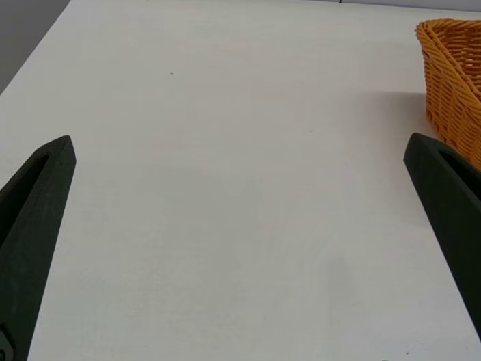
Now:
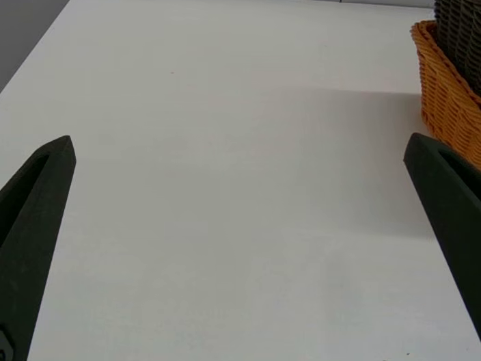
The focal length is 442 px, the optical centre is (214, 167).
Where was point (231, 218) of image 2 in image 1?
[232, 217]
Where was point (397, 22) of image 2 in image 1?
[400, 22]
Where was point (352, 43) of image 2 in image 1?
[353, 42]
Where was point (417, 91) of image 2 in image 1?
[422, 90]
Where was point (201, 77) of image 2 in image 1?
[202, 77]
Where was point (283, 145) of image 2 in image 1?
[284, 144]
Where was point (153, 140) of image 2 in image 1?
[154, 140]
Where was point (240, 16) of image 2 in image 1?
[241, 15]
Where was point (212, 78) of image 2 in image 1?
[213, 77]
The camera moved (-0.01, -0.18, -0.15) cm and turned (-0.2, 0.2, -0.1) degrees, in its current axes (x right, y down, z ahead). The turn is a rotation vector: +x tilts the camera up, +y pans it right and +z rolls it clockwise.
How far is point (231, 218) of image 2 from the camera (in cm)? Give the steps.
Same point in image 1: (232, 217)
Lens distortion: small
With the camera's turn undone = (232, 217) rotated by (0.2, -0.2, 0.1) degrees = (230, 215)
Disparity in y = 215 − 218 = -3 px, too small to triangulate
Depth ≈ 36.0 cm
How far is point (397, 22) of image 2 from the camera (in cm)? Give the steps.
Same point in image 1: (400, 22)
Lens distortion: small
With the camera's turn undone = (400, 22) rotated by (0.2, -0.2, 0.1) degrees = (399, 21)
Disparity in x = 399 − 397 = 2 px, too small to triangulate
Depth ≈ 65.8 cm
